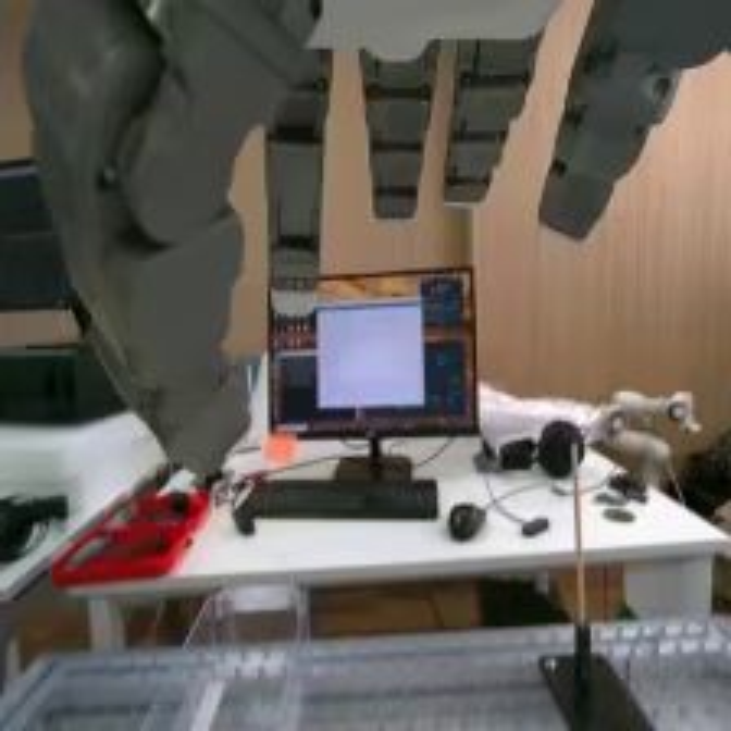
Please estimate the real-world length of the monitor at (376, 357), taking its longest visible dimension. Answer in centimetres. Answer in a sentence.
The true length of the monitor at (376, 357), not its pixel size, is 51.2 cm.
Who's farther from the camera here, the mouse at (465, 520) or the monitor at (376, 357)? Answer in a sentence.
Of the mouse at (465, 520) and the monitor at (376, 357), the more remote from the camera is the monitor.
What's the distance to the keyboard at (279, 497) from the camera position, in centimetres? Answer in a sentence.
The z-distance from the camera to the keyboard at (279, 497) is 100.1 cm.
